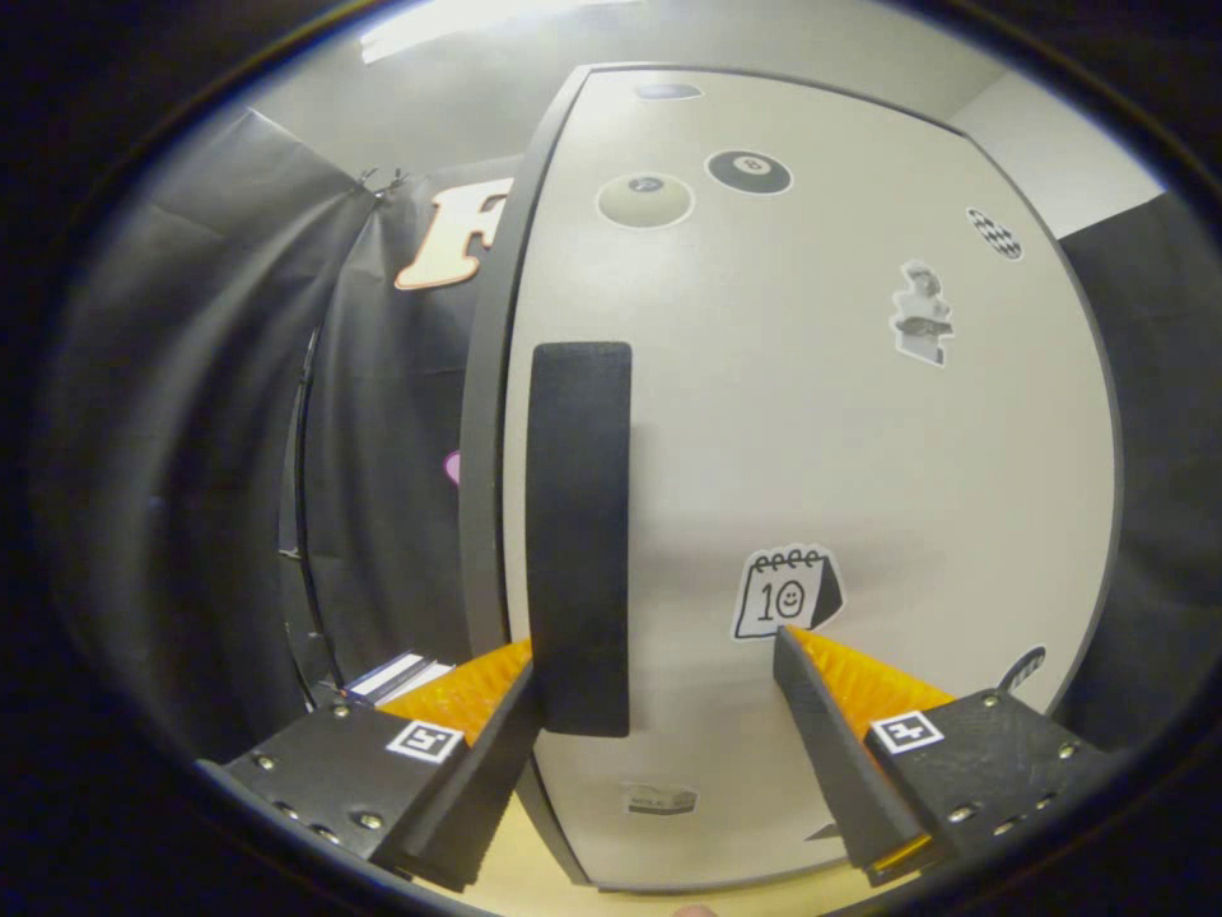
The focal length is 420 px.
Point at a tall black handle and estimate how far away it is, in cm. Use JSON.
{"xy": [579, 535], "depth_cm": 11.4}
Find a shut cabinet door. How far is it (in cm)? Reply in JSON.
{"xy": [863, 445], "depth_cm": 15.6}
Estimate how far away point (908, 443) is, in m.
0.16
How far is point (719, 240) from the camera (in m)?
0.16
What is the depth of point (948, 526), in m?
0.16
